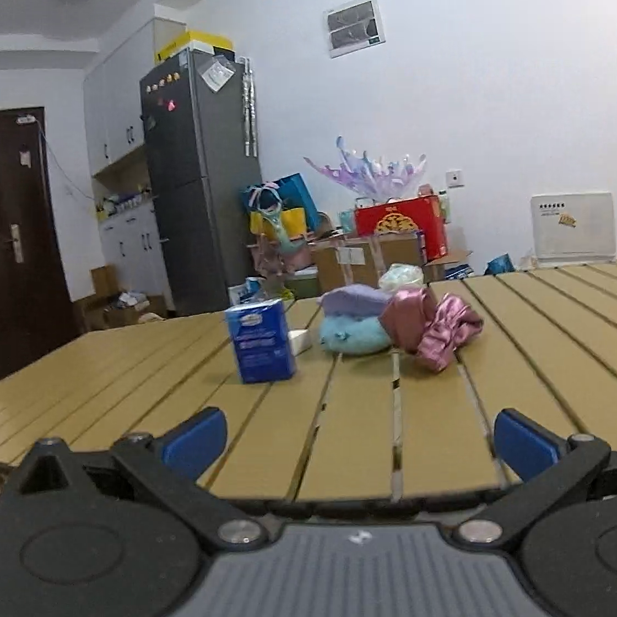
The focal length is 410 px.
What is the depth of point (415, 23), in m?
1.875
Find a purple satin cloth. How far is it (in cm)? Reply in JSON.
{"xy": [429, 329], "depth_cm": 35.3}
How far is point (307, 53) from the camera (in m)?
2.191
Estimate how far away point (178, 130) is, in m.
2.097
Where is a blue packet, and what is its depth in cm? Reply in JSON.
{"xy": [257, 326], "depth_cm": 38.1}
